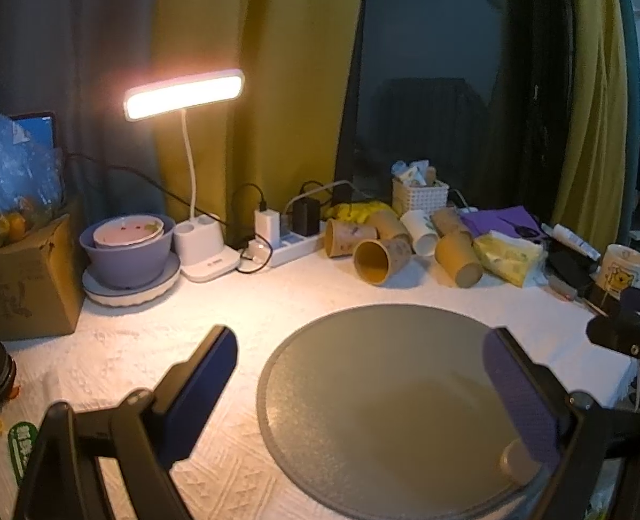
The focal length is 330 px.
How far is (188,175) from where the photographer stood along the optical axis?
0.505 m

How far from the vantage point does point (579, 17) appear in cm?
63.5

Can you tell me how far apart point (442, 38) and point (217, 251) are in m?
0.824

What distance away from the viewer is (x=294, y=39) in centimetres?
47.1

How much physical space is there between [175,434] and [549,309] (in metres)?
0.537

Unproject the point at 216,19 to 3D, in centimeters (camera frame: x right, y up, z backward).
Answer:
(-17.3, 36.3, -38.6)

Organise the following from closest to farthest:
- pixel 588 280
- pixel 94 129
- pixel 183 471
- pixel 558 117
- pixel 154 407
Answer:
1. pixel 154 407
2. pixel 183 471
3. pixel 94 129
4. pixel 588 280
5. pixel 558 117

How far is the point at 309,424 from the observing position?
0.279 m

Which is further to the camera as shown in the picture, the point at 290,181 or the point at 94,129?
the point at 290,181

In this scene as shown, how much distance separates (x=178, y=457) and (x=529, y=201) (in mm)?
1342

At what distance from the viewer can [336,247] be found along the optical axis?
58.5 centimetres

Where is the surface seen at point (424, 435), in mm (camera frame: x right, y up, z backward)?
(92, -163, -259)

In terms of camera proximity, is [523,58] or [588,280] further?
[523,58]

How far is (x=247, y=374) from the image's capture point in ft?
1.111

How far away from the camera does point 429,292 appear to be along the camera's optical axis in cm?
49.5

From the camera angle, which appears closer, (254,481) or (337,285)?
(254,481)

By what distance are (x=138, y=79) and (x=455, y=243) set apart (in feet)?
1.938

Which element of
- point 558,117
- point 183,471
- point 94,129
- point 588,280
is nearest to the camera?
point 183,471

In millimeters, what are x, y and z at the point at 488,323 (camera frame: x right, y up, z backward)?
(235, -92, -413)

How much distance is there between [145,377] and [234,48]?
0.482 meters

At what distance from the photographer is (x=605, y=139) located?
0.786 m

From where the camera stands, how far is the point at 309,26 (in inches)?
18.29

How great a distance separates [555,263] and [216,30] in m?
0.724
